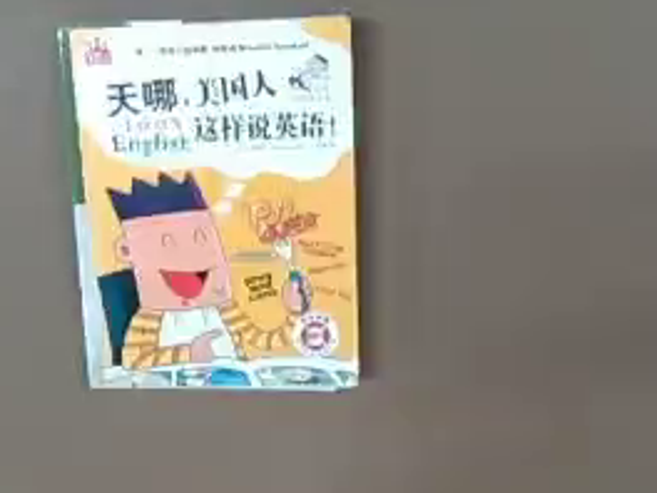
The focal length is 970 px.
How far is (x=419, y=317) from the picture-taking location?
25.87 inches

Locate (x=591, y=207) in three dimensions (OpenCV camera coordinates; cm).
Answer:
(17.1, -2.4, 63.7)

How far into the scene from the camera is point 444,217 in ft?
2.114

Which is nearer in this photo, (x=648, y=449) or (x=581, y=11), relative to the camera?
(x=581, y=11)

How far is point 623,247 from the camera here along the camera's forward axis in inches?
25.22

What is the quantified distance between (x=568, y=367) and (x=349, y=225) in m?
0.181

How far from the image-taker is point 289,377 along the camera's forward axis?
64.3 cm

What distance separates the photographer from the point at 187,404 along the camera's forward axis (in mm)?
679

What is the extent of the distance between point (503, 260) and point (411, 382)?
0.343 ft

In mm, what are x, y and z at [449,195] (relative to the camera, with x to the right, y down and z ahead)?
(79, -32, 641)

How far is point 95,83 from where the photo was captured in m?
0.617

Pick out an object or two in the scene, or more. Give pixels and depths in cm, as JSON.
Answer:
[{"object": "yellow-orange cartoon book", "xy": [217, 200], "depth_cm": 62.6}]

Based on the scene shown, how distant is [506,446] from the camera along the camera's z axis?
2.197 ft

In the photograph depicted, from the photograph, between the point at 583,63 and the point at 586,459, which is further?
the point at 586,459

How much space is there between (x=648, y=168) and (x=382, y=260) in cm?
18.1

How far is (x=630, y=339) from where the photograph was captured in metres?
0.651

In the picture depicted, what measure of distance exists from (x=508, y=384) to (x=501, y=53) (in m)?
0.219
